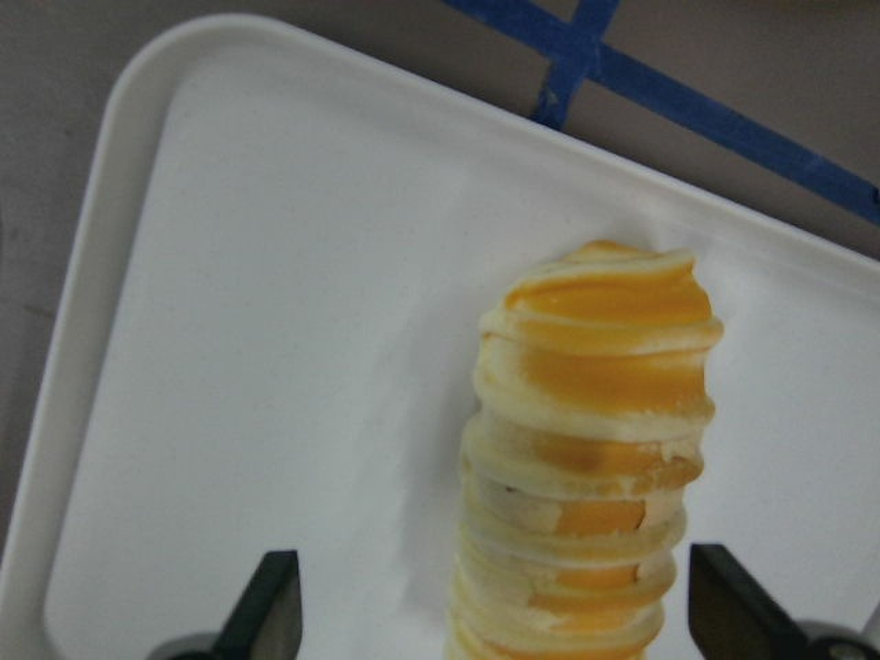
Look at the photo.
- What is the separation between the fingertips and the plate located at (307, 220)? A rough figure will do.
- The fingertips are 4 inches from the plate located at (307, 220).
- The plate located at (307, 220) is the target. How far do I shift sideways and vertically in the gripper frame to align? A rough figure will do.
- Aligning the claw with the plate located at (307, 220) in gripper coordinates takes 2 inches left and 3 inches up.
